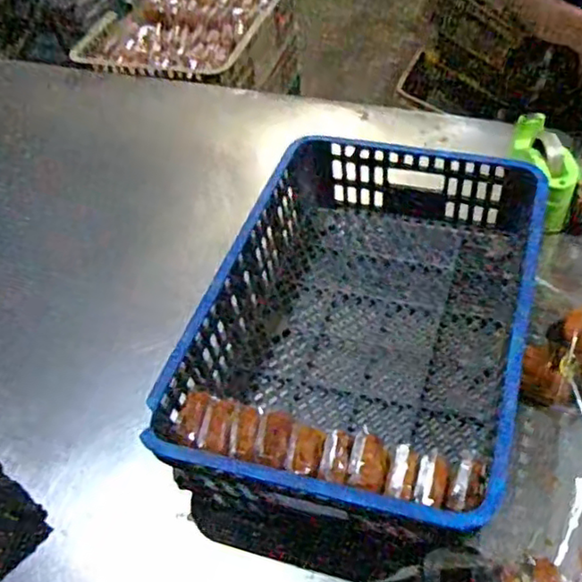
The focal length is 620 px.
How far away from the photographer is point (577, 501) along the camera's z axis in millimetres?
721

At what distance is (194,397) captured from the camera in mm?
789

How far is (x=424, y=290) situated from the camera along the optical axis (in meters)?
0.991

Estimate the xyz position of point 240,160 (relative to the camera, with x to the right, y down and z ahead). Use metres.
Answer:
(-0.097, -0.262, 1.318)

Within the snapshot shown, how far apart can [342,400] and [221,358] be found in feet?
0.607

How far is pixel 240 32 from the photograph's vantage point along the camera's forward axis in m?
1.716

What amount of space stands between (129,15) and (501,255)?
4.471 ft

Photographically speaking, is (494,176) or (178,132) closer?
(494,176)

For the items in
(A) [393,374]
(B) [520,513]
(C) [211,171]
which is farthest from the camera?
(C) [211,171]

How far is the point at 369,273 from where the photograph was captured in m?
1.030

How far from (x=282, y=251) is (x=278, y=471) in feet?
1.415

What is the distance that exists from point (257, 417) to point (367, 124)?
0.779 metres

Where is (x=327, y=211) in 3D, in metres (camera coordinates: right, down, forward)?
(0.069, -0.139, 1.126)

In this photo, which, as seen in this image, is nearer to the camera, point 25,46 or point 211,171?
point 211,171

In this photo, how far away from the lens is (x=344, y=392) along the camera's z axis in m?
0.881

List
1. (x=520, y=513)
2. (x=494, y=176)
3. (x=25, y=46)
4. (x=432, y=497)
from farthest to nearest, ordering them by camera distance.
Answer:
(x=25, y=46), (x=494, y=176), (x=520, y=513), (x=432, y=497)

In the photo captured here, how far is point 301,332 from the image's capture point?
95.7 centimetres

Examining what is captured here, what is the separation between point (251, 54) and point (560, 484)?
1.339 meters

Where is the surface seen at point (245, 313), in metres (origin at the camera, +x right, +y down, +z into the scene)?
(-0.065, 0.036, 0.936)

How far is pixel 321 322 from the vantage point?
3.173 ft

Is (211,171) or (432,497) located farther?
(211,171)

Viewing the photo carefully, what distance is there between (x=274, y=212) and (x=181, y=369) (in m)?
0.327

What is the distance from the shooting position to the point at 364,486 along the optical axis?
26.62 inches
